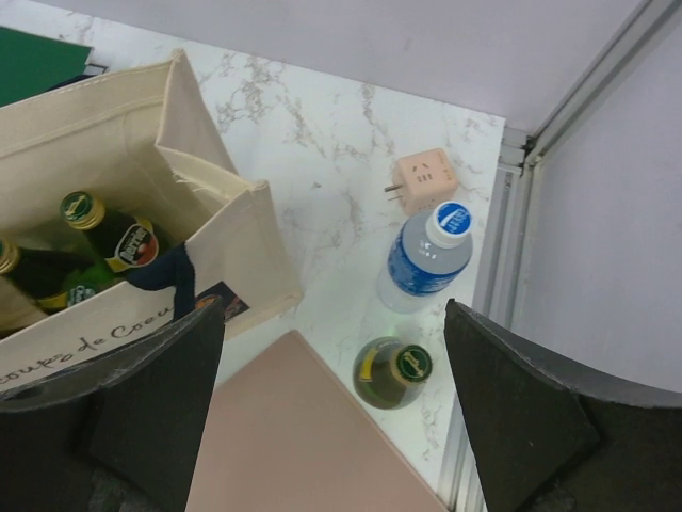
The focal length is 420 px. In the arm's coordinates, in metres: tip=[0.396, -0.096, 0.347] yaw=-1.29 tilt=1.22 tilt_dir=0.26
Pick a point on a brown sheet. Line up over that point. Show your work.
Brown sheet: at (290, 445)
Spot straight below the gripper: (322, 381)
Error right in the image ≈ -0.032 m
Error up in the image ≈ -0.065 m
Image right, in the arm's axes = (cos(yaw), sin(yaw)) = (cos(-1.29), sin(-1.29)) = (0.277, -0.961)
Image up, in the arm's axes = (-sin(yaw), cos(yaw)) = (0.961, 0.277)
Move = error right × image right + error up × image up = -0.032 × (0.277, -0.961) + (-0.065) × (0.961, 0.277) = (-0.071, 0.013) m
Target = tip + move = (0.396, -0.096) + (-0.071, 0.013) = (0.325, -0.083) m
Distance to move = √((-0.071)² + 0.013²) = 0.072 m
Lined up before moving (within 0.02 m)? 0.072 ≥ 0.02, so no
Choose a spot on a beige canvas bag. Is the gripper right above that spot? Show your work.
Beige canvas bag: at (129, 138)
Spot straight below the gripper: (322, 381)
Error right in the image ≈ -0.149 m
Error up in the image ≈ 0.159 m
Image right, in the arm's axes = (cos(yaw), sin(yaw)) = (cos(-1.29), sin(-1.29)) = (0.277, -0.961)
Image up, in the arm's axes = (-sin(yaw), cos(yaw)) = (0.961, 0.277)
Move = error right × image right + error up × image up = -0.149 × (0.277, -0.961) + 0.159 × (0.961, 0.277) = (0.112, 0.187) m
Target = tip + move = (0.396, -0.096) + (0.112, 0.187) = (0.508, 0.091) m
Distance to move = √(0.112² + 0.187²) = 0.218 m
Lined up (within 0.02 m)? 0.218 ≥ 0.02, so no
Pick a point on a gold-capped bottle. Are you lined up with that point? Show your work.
Gold-capped bottle: at (46, 274)
Spot straight below the gripper: (322, 381)
Error right in the image ≈ -0.236 m
Error up in the image ≈ 0.076 m
Image right, in the arm's axes = (cos(yaw), sin(yaw)) = (cos(-1.29), sin(-1.29)) = (0.277, -0.961)
Image up, in the arm's axes = (-sin(yaw), cos(yaw)) = (0.961, 0.277)
Move = error right × image right + error up × image up = -0.236 × (0.277, -0.961) + 0.076 × (0.961, 0.277) = (0.008, 0.248) m
Target = tip + move = (0.396, -0.096) + (0.008, 0.248) = (0.404, 0.152) m
Distance to move = √(0.008² + 0.248²) = 0.248 m
Lined up (within 0.02 m)? 0.248 ≥ 0.02, so no
